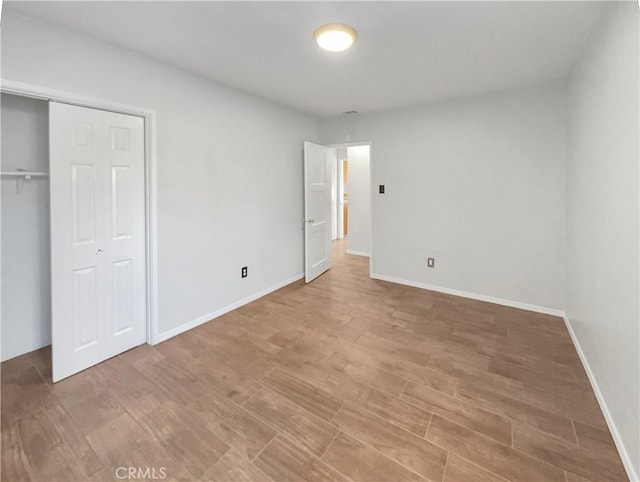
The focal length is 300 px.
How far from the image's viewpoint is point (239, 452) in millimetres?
1558

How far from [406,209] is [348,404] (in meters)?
2.91

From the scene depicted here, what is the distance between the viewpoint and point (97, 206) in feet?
7.41

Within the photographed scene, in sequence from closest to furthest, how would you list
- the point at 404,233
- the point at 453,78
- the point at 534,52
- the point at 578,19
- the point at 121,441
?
the point at 121,441 < the point at 578,19 < the point at 534,52 < the point at 453,78 < the point at 404,233

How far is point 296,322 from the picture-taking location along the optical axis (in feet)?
10.1

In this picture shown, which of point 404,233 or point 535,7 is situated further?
point 404,233

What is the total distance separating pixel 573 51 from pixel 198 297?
391cm

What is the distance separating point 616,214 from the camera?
1.64 metres

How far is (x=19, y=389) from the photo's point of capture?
2023mm

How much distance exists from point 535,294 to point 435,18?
3.00 m

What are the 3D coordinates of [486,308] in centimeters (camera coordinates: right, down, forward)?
(193, 78, 345)

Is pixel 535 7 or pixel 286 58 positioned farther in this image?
pixel 286 58

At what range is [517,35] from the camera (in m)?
2.14

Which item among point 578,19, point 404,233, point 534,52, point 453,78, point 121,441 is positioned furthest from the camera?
point 404,233

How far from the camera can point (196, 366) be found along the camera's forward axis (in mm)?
2311

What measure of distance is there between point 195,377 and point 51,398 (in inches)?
34.6

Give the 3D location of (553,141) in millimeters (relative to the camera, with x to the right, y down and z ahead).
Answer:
(2436, -1038, 3113)

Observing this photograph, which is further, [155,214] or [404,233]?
[404,233]

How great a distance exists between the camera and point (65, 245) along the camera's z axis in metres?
2.11

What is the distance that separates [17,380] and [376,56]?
11.9ft

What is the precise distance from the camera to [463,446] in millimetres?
1579

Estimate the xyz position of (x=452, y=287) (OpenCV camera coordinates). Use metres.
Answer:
(1.74, 0.61, 3.92)

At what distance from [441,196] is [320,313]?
2.17 meters
